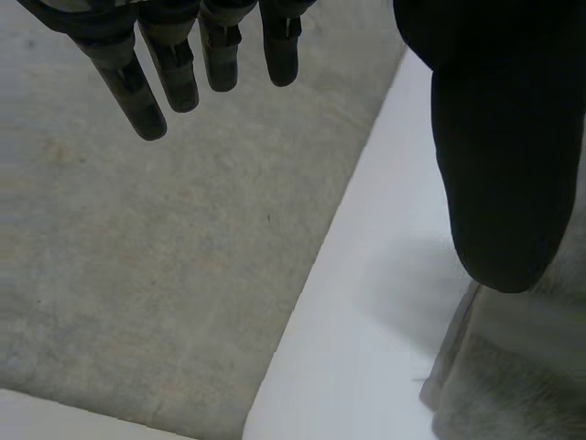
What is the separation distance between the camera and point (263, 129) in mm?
562

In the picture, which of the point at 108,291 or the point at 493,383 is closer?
the point at 493,383

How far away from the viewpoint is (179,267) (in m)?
0.542

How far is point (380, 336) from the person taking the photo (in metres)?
0.345

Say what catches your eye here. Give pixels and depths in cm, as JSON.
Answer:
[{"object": "towel", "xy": [513, 376], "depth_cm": 20.3}]

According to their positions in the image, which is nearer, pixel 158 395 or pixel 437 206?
pixel 437 206

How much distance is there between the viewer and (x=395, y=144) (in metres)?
0.498

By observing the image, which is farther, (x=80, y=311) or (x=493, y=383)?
(x=80, y=311)

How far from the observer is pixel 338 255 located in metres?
0.518

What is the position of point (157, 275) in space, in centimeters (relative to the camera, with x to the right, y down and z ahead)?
(-20.3, 7.8, 53.4)

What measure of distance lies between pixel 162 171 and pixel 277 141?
0.594 ft

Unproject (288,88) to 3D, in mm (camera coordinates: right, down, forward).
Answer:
(-8, -214, 569)

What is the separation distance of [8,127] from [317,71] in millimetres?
446

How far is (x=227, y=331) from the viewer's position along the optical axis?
567 millimetres

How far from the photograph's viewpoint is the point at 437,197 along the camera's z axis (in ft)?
1.159

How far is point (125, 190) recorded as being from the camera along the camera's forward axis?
51.5 centimetres

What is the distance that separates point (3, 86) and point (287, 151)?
0.393m

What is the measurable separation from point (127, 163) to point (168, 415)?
0.387 metres
